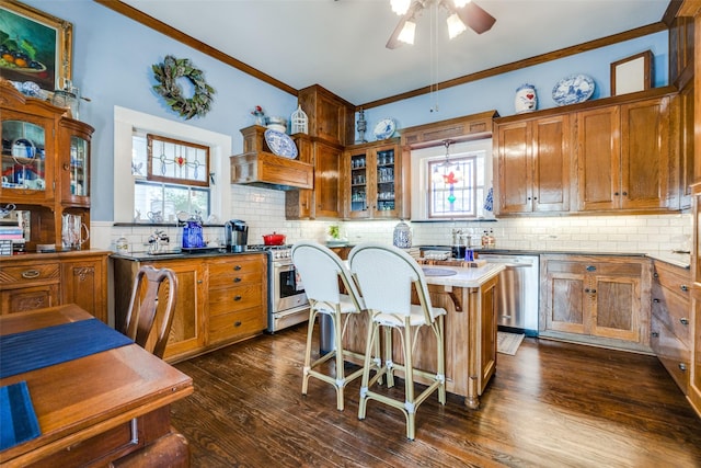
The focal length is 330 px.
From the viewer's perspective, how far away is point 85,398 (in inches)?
28.2

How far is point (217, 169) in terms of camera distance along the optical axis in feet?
12.8

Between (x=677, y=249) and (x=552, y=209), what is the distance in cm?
114

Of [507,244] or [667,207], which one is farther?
[507,244]

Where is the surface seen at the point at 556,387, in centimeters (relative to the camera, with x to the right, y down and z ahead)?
(151, 112, 238)

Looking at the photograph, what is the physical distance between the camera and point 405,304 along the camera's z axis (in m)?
1.80

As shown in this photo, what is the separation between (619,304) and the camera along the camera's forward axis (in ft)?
10.1

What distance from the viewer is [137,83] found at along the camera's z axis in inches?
124

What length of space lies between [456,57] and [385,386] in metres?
3.69

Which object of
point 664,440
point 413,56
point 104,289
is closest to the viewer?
point 664,440

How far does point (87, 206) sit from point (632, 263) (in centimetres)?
485

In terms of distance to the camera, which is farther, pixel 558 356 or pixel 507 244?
pixel 507 244

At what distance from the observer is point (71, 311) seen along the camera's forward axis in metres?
1.45

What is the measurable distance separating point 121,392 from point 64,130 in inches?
105

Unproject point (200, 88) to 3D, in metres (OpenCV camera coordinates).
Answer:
(-1.66, -1.62, 3.62)

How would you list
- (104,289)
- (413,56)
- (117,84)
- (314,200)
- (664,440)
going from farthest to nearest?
(314,200) → (413,56) → (117,84) → (104,289) → (664,440)

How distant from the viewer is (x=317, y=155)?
15.3 feet

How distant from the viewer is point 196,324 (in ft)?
9.84

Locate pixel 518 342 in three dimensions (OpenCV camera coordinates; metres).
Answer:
(1.71, 1.10, 3.31)

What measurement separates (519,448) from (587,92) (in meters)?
3.66

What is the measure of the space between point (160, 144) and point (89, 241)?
1.22 m

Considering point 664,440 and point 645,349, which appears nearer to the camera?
point 664,440

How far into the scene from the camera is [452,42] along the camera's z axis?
3555 mm
